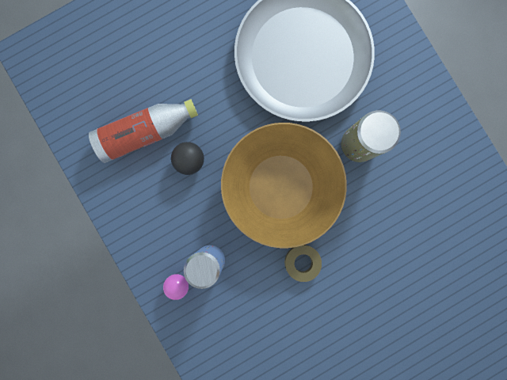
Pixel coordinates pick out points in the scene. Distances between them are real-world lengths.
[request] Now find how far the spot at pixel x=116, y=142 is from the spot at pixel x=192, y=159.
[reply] 12.9 centimeters
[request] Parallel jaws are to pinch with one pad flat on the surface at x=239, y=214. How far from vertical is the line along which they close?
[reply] 56 deg
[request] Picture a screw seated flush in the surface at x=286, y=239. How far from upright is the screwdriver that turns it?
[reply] 58 deg
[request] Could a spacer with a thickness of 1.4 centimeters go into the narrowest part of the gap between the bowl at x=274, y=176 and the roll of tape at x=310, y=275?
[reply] Yes
